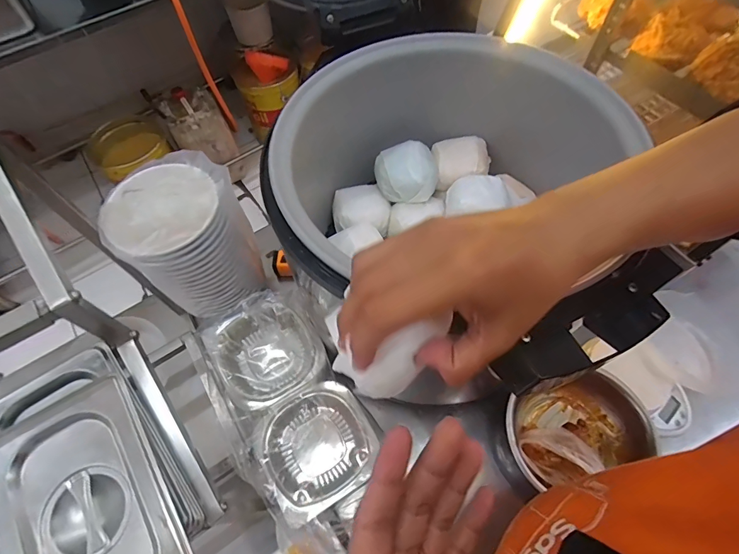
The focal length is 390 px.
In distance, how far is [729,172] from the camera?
216 mm

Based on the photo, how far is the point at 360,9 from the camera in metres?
0.447

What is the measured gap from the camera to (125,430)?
0.312 m

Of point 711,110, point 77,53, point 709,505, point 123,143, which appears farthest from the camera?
point 77,53

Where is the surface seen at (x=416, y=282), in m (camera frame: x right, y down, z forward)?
(0.023, 0.003, 0.190)

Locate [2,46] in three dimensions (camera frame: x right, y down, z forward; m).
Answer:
(-0.991, -0.624, 1.064)

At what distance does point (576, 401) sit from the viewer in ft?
1.833

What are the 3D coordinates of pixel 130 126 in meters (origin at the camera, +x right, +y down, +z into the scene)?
(-0.949, -0.598, 1.559)

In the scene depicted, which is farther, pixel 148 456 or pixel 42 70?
pixel 42 70

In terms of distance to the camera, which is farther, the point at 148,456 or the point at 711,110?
the point at 711,110

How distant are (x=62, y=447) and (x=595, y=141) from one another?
0.571 meters

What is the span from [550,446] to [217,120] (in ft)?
5.565

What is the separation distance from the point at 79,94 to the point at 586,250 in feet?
7.523

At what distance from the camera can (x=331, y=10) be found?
1.434 ft

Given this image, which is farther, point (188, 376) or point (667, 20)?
point (188, 376)

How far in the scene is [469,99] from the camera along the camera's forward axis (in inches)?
20.76

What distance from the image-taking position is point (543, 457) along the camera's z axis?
53.2 cm

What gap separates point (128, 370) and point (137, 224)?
0.169m

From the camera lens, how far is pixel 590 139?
1.410ft

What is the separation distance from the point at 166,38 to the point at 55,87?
0.531 meters

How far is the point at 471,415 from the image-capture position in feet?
1.831

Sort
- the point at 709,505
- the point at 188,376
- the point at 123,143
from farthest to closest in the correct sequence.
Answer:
the point at 123,143
the point at 188,376
the point at 709,505

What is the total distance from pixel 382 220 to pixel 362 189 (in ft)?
0.171
